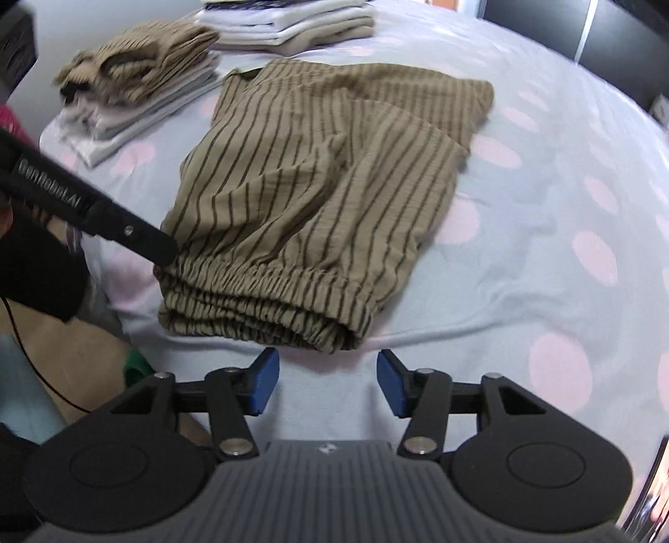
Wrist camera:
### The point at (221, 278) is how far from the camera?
I'd say 19.2 cm.

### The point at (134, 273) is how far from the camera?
I'd say 24.1 cm.

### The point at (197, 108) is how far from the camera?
I'd say 37.1 cm.

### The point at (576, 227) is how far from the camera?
I'd say 28.6 cm.

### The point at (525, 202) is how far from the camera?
I'd say 29.8 cm.

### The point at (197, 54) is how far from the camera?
I'd say 31.0 cm.

